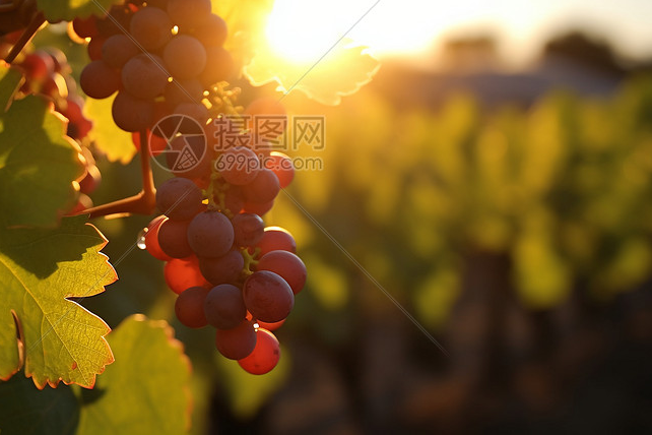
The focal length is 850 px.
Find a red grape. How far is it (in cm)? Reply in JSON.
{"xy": [267, 296], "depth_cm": 26.9}
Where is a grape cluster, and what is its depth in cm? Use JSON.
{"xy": [220, 172], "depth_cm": 28.5}
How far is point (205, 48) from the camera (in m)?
0.298
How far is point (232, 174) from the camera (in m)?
0.281
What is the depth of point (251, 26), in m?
0.320
